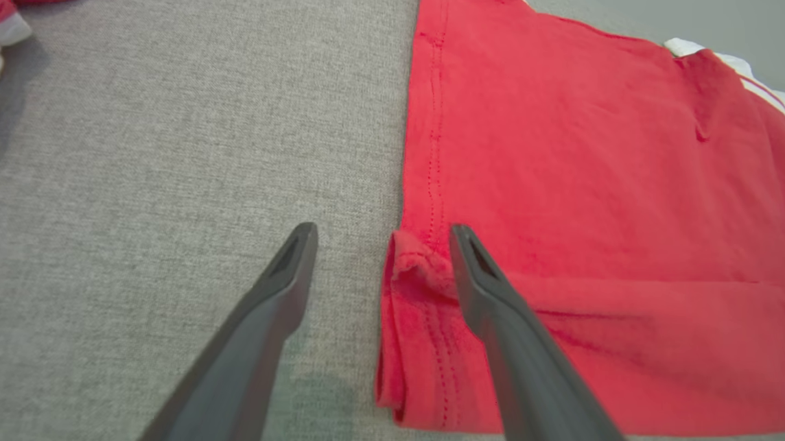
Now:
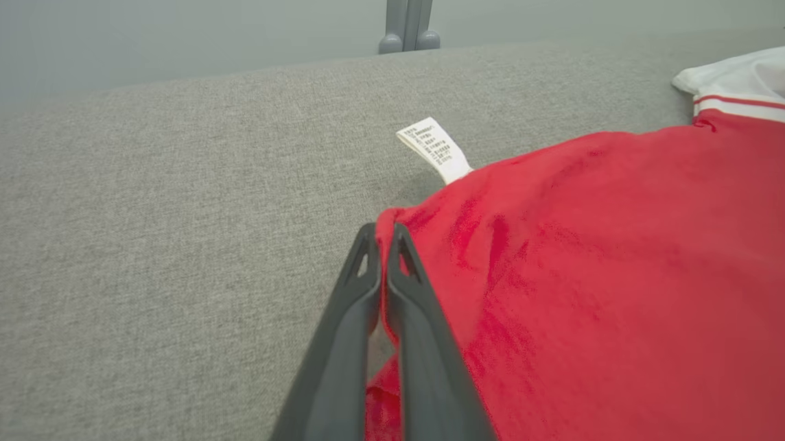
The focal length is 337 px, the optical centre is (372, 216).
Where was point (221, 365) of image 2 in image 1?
[308, 84]
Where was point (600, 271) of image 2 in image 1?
[604, 146]
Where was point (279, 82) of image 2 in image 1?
out of view
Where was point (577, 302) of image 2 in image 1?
[580, 154]
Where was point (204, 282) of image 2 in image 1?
[305, 31]
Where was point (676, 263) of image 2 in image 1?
[662, 167]
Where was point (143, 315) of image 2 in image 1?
[253, 33]
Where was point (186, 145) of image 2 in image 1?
out of view
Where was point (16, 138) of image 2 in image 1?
out of view
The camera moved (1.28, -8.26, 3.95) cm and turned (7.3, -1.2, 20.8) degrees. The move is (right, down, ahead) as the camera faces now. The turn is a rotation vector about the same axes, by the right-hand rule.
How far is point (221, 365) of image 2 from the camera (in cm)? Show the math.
In image 1: (308, 84)
Lens distortion: small
With the camera's turn undone = (308, 84) rotated by (-7.3, 1.2, -20.8) degrees = (284, 159)
Parallax in y = 159 − 365 = -206 px
Pixels from centre = 159 − 216 = -57 px
Depth = (focal length × move down − pixels from centre × move ahead) ÷ parallax = (337 × (-8.26) − (-57) × 3.95) ÷ (-206) = (-2783.62 − (-225.15)) ÷ (-206) = -2558.47 ÷ (-206) = 12.4 cm
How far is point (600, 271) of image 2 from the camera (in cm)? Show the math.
In image 1: (604, 146)
Lens distortion: small
With the camera's turn undone = (604, 146) rotated by (-7.3, 1.2, -20.8) degrees = (575, 111)
Parallax in y = 111 − 271 = -160 px
Pixels from centre = 111 − 216 = -105 px
Depth = (focal length × move down − pixels from centre × move ahead) ÷ parallax = (337 × (-8.26) − (-105) × 3.95) ÷ (-160) = (-2783.62 − (-414.75)) ÷ (-160) = -2368.87 ÷ (-160) = 14.8 cm
